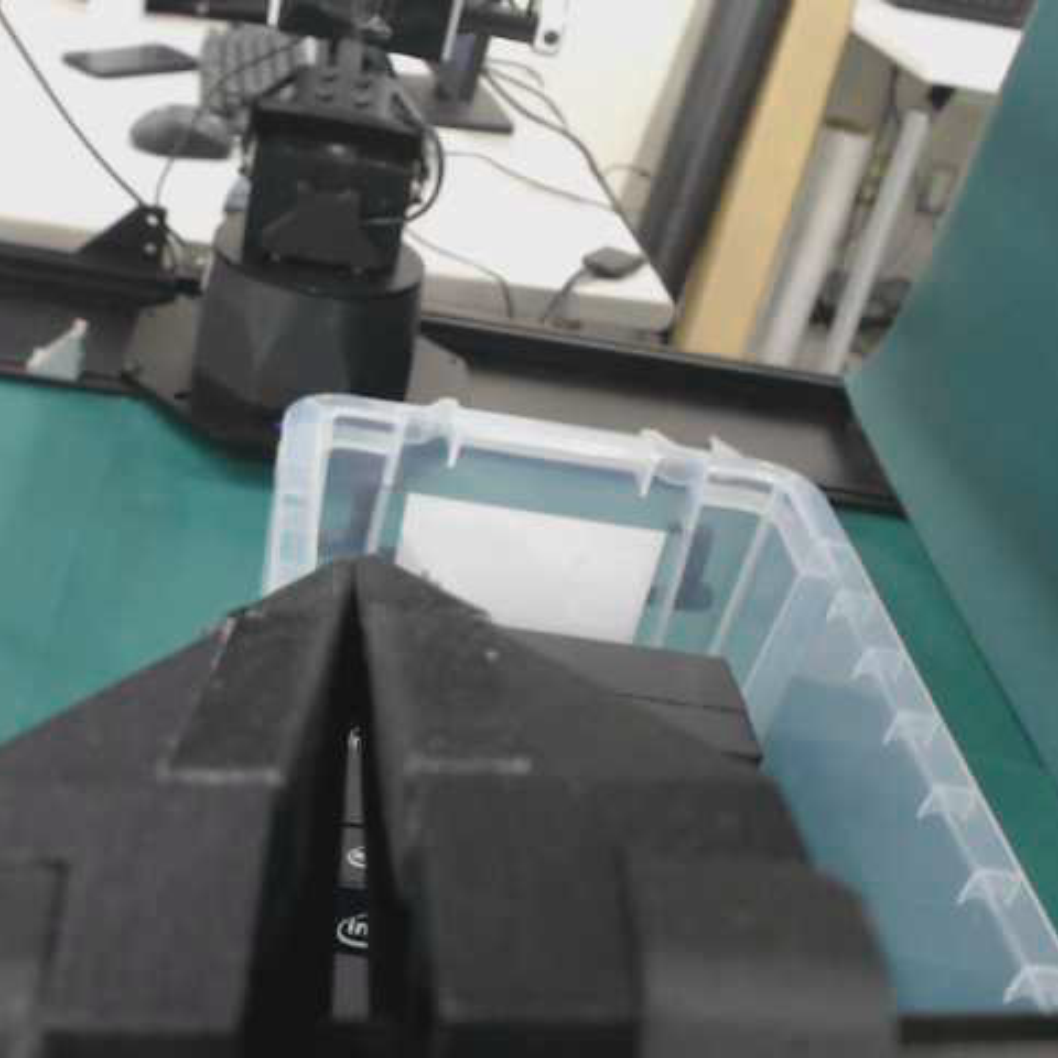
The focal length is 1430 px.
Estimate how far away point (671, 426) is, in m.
0.850
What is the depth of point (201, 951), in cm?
7.8
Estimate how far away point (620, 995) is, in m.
0.077
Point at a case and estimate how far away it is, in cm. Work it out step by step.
Pixel: (545, 441)
Edge pixels: (325, 397), (1010, 847)
Size in the image = √((1010 - 325)² + (847 - 397)²) = 820 px
Actual size ≈ 26.3 cm
Distance = focal length × actual size / size in the image = 1430 × 26.3 / 820 = 45.9 cm
